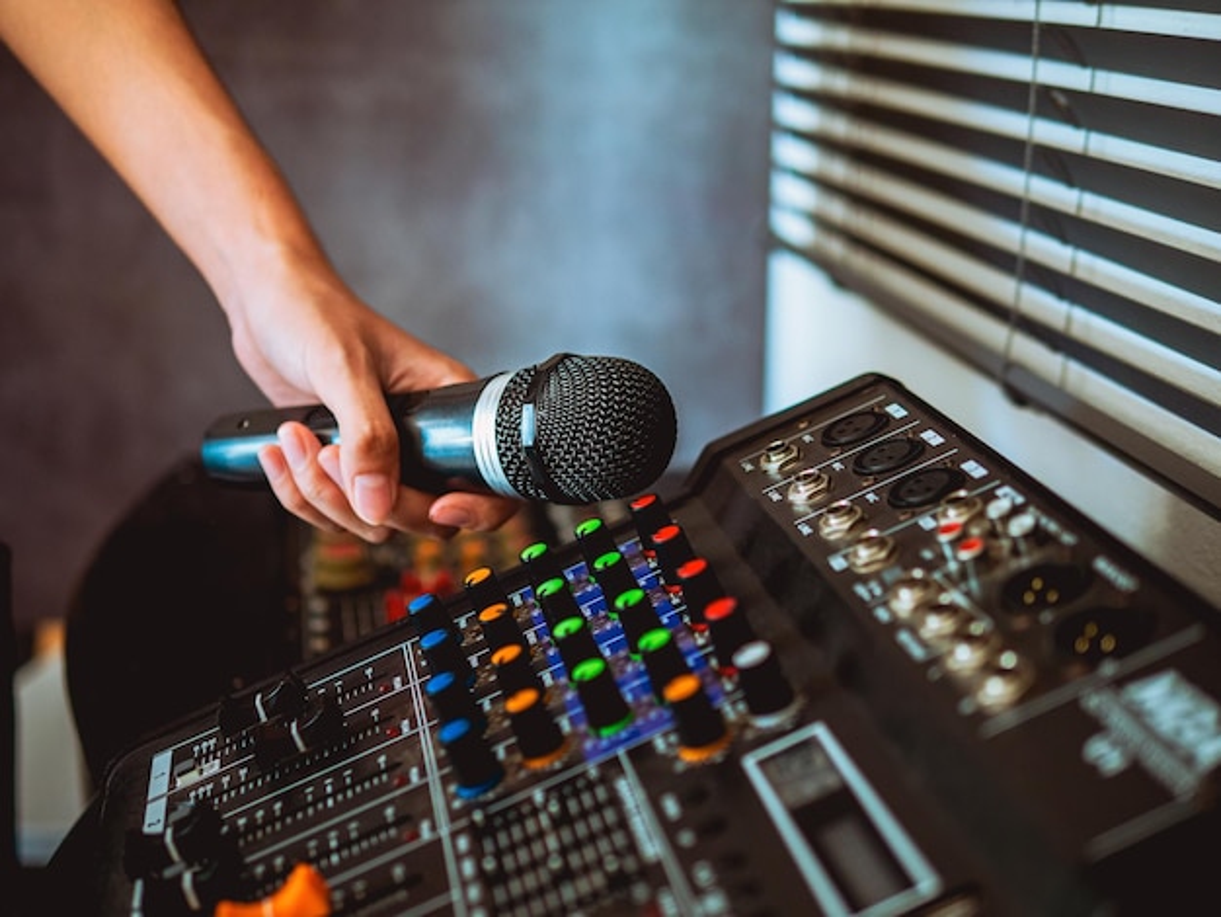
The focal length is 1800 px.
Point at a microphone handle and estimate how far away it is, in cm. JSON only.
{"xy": [412, 416], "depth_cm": 64.2}
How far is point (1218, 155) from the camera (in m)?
0.579
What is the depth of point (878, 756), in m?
0.474
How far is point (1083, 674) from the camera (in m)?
0.454
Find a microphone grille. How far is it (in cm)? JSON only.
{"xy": [588, 430], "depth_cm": 58.8}
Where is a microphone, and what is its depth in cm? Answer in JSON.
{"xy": [498, 432], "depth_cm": 61.0}
